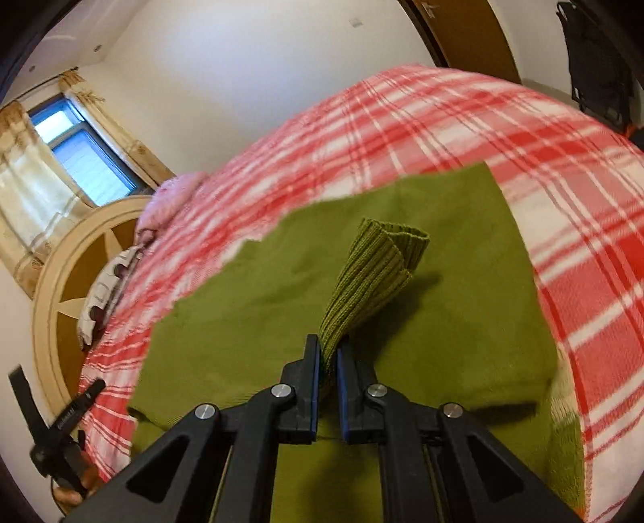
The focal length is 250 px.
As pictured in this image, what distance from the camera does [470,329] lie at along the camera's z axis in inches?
4.07

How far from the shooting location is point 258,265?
0.835ft

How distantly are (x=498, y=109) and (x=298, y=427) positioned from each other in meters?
0.387

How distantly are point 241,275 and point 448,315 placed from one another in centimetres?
21.7

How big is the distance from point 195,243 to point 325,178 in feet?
1.153

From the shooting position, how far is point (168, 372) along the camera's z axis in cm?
22.1

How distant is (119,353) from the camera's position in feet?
1.454

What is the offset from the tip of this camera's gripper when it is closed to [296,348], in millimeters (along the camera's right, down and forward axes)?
(-20, 11, 29)

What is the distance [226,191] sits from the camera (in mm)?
675

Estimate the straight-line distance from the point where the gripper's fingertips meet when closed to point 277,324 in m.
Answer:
0.064

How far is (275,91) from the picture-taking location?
1.602m

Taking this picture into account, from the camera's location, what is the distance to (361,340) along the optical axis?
13.1 centimetres

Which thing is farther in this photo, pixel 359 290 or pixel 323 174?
pixel 323 174

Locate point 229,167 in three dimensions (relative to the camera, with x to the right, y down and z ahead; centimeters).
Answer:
(-46.6, -53.3, 105.6)

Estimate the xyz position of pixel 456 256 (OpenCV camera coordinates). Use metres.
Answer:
(0.077, -0.012, 0.130)

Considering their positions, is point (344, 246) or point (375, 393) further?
point (344, 246)

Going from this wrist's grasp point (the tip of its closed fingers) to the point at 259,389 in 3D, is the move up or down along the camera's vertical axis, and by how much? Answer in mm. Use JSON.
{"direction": "down", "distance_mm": 39}

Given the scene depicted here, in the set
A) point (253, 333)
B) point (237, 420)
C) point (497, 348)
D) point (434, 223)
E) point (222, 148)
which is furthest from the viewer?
point (222, 148)

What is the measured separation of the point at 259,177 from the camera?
517 mm

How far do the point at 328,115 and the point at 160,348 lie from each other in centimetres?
71.0

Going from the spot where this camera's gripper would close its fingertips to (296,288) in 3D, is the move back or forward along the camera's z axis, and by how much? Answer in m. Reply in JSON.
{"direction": "forward", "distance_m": 0.065}

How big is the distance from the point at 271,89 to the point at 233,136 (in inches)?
21.82

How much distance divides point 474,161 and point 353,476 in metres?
0.261

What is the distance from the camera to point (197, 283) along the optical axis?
13.99 inches

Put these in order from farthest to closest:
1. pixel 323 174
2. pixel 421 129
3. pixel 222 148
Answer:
pixel 222 148 > pixel 323 174 > pixel 421 129

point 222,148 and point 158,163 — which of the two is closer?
point 158,163

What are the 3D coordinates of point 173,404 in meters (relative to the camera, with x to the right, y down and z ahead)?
(-0.150, 0.126, 0.187)
